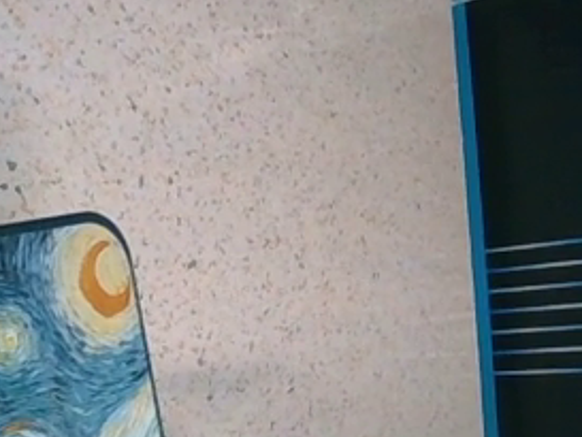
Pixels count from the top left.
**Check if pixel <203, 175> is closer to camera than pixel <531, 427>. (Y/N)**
Y

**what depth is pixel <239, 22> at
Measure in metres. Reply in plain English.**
The z-distance from the camera to pixel <239, 22> is 0.442 m.

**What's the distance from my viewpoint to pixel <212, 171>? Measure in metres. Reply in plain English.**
The photo places pixel <212, 171> at a depth of 0.399 m.

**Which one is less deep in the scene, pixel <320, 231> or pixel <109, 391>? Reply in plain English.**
Of the two, pixel <320, 231> and pixel <109, 391>, the one nearest the camera is pixel <109, 391>.

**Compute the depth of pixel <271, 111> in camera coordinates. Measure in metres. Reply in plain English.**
Seen from the camera, pixel <271, 111> lies at a depth of 0.458 m.

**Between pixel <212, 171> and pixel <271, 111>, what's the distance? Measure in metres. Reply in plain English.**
Pixel <271, 111> lies at a distance from pixel <212, 171> of about 0.074 m.

